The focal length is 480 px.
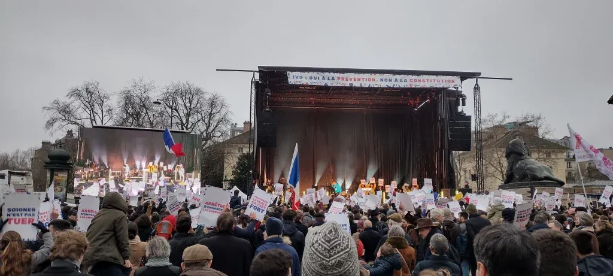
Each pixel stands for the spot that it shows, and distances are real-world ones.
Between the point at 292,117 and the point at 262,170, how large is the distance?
4669 millimetres

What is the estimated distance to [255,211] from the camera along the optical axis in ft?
23.0

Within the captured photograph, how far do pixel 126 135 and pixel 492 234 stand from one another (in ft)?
97.6

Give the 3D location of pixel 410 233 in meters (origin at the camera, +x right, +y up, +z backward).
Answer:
(1.49, -1.38, -6.88)

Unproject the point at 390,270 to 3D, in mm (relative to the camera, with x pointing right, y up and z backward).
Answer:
(753, -1184, -4281)

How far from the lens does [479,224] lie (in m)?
6.86

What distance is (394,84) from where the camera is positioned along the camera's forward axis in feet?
76.3

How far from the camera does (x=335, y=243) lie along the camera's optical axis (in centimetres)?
205

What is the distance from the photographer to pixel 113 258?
464 cm

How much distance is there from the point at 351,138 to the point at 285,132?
14.9 feet

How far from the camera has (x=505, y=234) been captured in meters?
2.08

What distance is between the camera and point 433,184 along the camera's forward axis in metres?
28.1

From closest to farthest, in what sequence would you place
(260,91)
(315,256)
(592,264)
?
(315,256) → (592,264) → (260,91)

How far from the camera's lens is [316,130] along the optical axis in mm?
31969

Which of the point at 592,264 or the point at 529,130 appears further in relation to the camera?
the point at 529,130

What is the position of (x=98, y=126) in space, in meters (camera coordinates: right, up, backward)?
(-12.94, 0.74, -29.75)

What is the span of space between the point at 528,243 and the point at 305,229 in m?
5.05

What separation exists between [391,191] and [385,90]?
599 centimetres

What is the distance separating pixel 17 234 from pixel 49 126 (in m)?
42.4

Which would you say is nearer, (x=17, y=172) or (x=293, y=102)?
(x=17, y=172)

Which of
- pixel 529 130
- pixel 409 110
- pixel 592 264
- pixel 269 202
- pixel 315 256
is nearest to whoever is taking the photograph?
pixel 315 256

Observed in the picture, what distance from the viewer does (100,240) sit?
4637mm

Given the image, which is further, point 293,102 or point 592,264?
point 293,102
